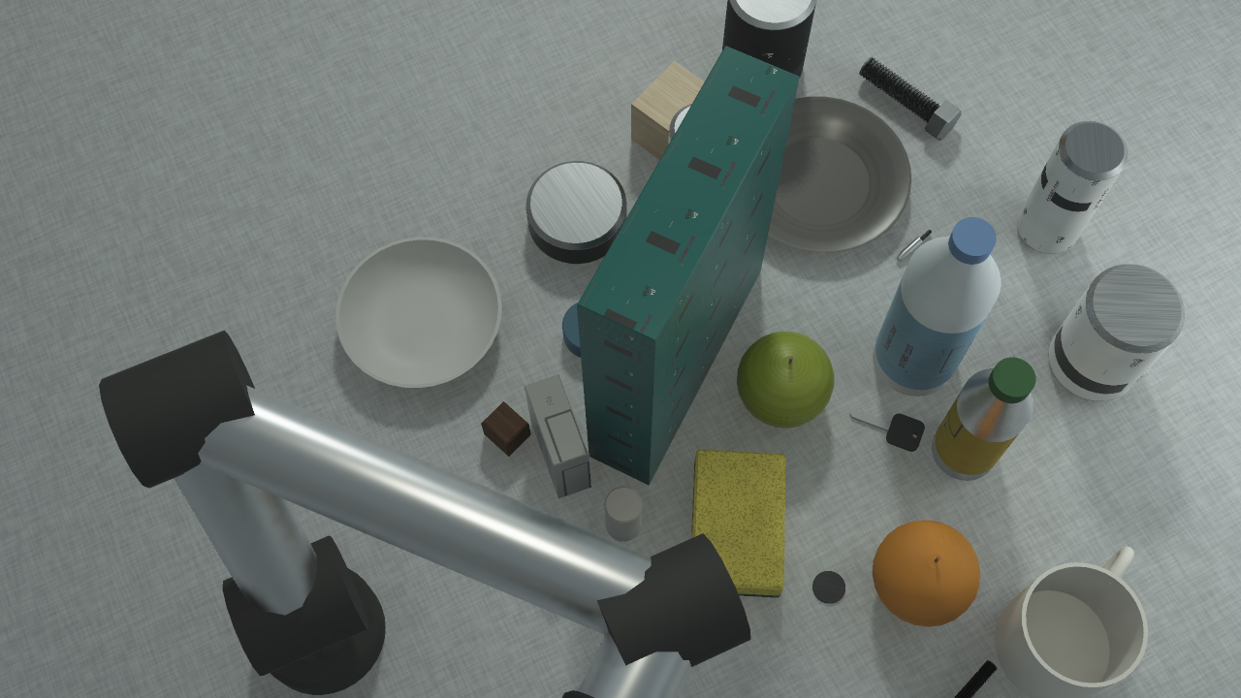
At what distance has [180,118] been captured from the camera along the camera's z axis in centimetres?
124.7

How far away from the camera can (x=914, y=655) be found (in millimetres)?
1059

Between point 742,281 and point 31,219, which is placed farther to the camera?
point 31,219

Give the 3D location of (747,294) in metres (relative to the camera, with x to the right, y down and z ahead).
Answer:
(0.107, -0.046, 1.170)

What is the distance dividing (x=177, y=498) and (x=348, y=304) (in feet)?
0.68

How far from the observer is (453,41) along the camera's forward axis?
1.28 m

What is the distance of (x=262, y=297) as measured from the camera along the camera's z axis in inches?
46.39

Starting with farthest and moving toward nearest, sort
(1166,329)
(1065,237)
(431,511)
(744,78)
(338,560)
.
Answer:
(1065,237), (1166,329), (338,560), (744,78), (431,511)

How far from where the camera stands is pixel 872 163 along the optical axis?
1217 millimetres

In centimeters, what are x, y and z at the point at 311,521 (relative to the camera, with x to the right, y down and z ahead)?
(-24.4, 13.6, 110.2)

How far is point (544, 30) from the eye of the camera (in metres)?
1.28

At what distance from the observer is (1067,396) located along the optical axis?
3.740ft

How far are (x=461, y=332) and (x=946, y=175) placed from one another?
17.45 inches

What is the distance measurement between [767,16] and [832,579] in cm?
46.1

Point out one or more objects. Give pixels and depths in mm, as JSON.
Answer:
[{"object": "block", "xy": [506, 428], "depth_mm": 1101}, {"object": "can", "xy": [1116, 332], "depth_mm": 1042}]

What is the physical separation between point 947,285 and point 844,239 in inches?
8.14

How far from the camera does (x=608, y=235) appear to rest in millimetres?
1162

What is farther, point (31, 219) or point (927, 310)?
point (31, 219)
